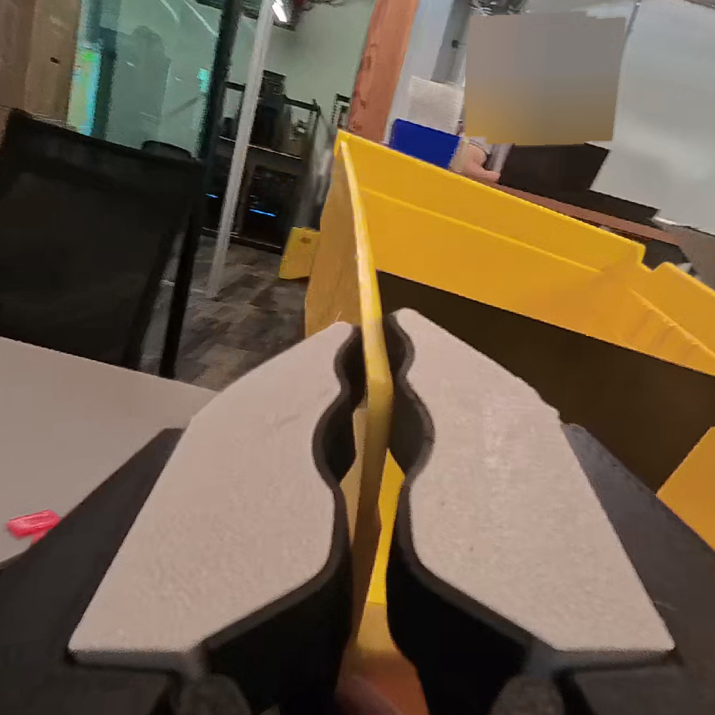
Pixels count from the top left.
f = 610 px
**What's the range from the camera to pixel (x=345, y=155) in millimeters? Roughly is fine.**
Roughly 271 mm

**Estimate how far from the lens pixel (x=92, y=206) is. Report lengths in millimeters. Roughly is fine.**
Roughly 1164 mm

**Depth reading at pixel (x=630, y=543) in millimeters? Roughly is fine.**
Roughly 73 mm

